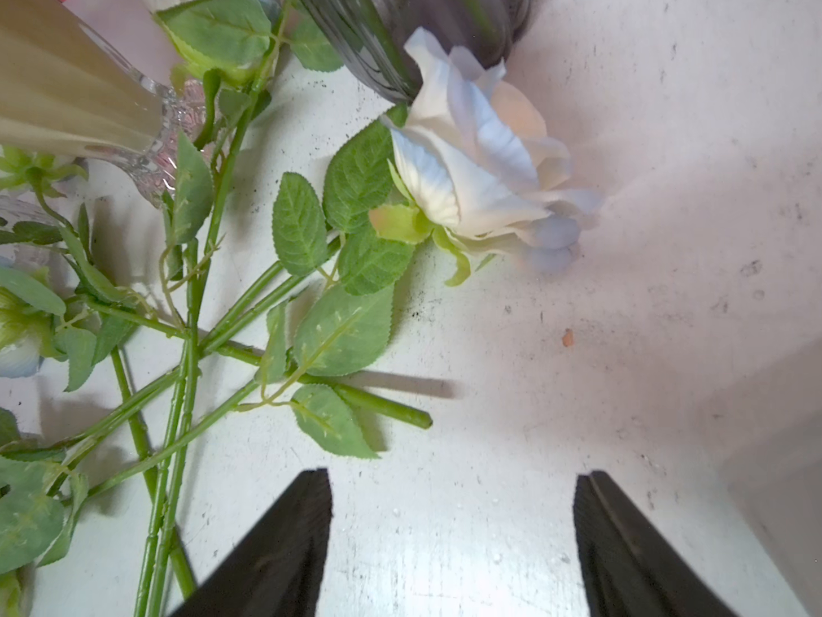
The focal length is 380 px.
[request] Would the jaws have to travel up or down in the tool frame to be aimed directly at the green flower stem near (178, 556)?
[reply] down
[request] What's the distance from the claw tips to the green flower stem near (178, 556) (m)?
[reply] 0.22 m
